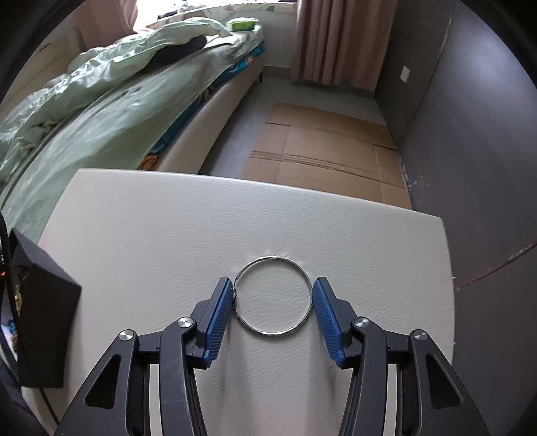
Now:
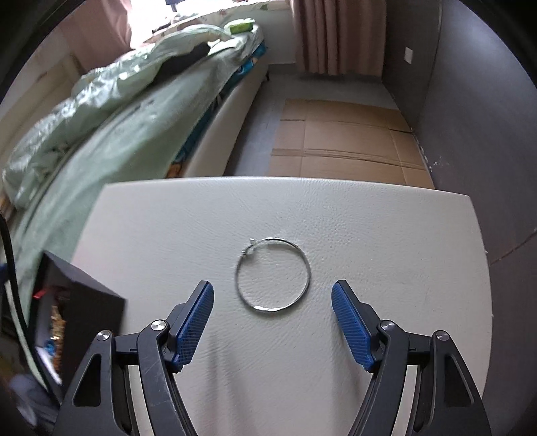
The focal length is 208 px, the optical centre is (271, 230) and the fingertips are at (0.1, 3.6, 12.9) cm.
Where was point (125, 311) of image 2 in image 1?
[80, 300]
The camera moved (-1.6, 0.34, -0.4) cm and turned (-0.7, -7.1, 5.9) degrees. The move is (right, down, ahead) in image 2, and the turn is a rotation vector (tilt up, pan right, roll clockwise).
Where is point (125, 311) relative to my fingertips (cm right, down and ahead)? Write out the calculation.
Same point in image 1: (80, 300)
Lens distortion: too large to triangulate
Depth ≈ 13.6 cm
Right of the camera ≈ -12.7 cm
Down from the camera ≈ 7.0 cm
From the fingertips = (right, down, depth) − fingertips = (-12.7, 7.0, 13.6) − (0.1, 3.6, 12.9) = (-12.8, 3.4, 0.7) cm
If I closed now, would that point be between the fingertips? no
